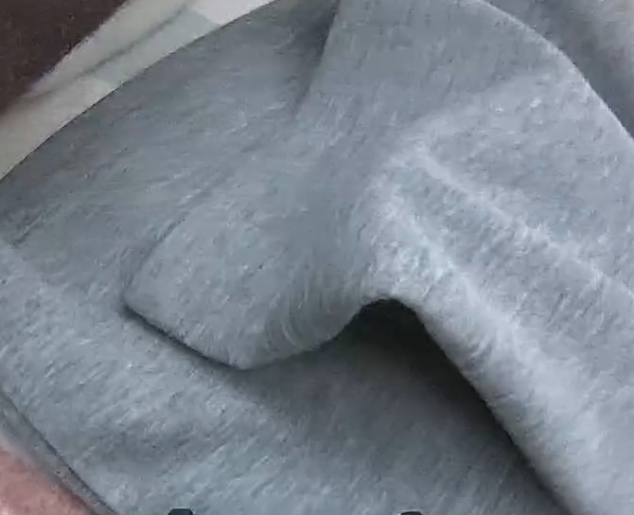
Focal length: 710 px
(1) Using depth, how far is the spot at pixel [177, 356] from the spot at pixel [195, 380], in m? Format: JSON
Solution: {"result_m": 0.009}
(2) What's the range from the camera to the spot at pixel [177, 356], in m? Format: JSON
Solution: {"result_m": 0.197}
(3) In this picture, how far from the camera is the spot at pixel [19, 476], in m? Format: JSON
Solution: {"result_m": 0.176}
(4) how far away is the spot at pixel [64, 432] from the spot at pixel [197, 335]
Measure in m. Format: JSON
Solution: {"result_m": 0.046}
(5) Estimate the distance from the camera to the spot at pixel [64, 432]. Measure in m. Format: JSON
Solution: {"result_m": 0.176}
